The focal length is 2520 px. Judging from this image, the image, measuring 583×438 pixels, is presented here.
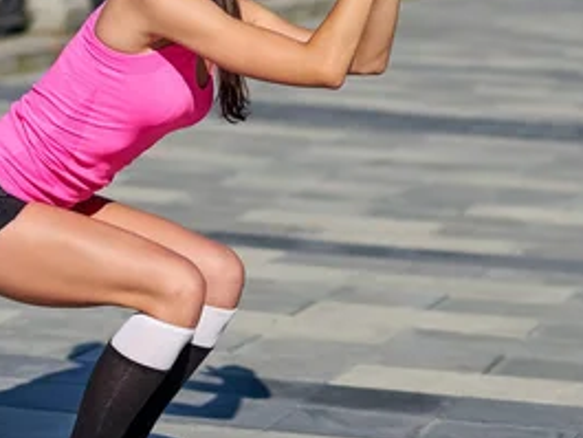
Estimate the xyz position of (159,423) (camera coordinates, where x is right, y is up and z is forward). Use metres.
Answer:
(-0.32, -0.50, 6.19)

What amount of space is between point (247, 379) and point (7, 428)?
877 mm

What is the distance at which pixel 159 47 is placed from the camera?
191 inches

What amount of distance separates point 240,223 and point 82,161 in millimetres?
4495

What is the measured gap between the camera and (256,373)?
22.4ft

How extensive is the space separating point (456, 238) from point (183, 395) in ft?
9.61

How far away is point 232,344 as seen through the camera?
7.21m

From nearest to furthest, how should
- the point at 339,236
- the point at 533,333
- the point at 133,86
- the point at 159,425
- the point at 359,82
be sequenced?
the point at 133,86
the point at 159,425
the point at 533,333
the point at 339,236
the point at 359,82

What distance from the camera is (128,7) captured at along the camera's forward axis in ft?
15.7

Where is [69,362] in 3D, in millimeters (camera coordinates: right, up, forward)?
(-601, -387, 6870)

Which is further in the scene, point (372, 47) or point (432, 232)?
point (432, 232)

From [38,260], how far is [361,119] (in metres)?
8.12

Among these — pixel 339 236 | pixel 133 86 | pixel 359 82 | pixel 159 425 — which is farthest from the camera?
pixel 359 82

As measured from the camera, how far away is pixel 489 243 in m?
9.26

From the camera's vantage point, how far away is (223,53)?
4705 mm

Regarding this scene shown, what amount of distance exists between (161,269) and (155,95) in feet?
1.12

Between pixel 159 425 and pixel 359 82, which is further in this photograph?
pixel 359 82

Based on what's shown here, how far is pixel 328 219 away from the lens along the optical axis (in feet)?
31.6

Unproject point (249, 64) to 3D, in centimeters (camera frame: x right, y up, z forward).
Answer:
(-8, 29, 469)

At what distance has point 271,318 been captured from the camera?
7.61 m

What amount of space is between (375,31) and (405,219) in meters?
4.74

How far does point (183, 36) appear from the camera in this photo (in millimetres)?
4735

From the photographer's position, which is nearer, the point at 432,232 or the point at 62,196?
the point at 62,196
